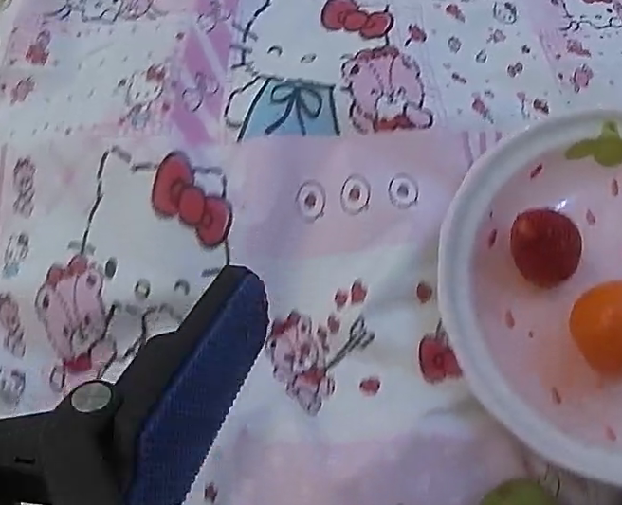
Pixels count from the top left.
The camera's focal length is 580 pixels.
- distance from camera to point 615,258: 265 millimeters.
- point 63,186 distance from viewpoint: 279 millimeters.
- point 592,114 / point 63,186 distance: 278 millimeters.
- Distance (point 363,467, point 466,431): 44 millimeters.
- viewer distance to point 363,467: 222 millimeters.
